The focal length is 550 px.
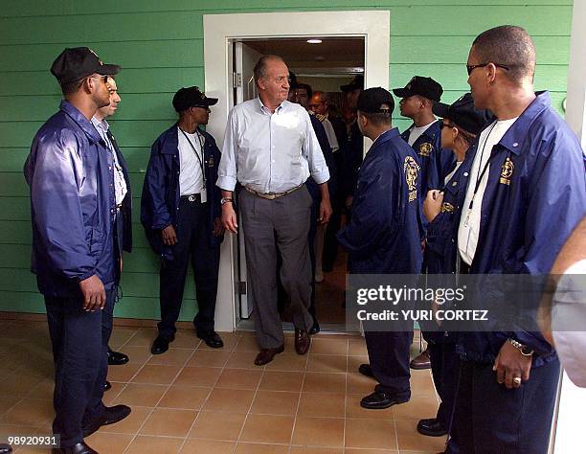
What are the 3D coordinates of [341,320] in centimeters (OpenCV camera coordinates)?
(36, 70, 409)

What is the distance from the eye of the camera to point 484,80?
5.50 feet

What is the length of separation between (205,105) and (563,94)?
7.31 ft

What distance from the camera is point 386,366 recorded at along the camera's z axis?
2.85 meters

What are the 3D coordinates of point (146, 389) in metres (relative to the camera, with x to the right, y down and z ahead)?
(-0.81, 0.90, 3.03)

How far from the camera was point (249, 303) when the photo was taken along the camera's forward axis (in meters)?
4.11

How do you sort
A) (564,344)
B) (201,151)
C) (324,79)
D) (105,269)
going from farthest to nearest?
(324,79) > (201,151) > (105,269) > (564,344)

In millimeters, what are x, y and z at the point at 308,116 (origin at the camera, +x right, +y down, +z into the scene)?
(101, -704, 3484)

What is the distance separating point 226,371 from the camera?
3.27 meters

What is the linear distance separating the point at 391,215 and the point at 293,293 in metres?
1.06

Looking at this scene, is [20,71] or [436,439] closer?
[436,439]

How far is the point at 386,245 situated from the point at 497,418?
3.98 feet

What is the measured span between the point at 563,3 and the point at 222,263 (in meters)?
2.70

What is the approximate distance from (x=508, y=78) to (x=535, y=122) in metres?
0.17

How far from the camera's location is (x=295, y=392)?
3.01 m

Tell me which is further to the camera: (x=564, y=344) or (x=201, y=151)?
(x=201, y=151)

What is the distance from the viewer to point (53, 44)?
368 cm

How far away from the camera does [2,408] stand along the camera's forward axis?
2.81m

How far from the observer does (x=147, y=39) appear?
360 centimetres

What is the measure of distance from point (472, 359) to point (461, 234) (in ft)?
1.29

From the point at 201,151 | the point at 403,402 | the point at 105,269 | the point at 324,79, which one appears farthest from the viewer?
the point at 324,79

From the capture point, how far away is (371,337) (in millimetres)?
2869

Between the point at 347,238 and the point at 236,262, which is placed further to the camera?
the point at 236,262
